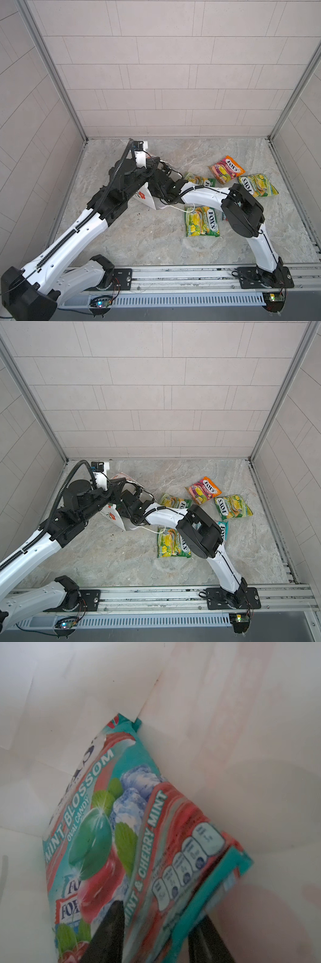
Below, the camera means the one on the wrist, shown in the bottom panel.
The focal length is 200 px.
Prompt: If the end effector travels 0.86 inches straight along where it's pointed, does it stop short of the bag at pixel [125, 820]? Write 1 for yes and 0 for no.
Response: 1

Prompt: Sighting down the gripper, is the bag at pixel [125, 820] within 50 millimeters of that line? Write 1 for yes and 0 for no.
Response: 1

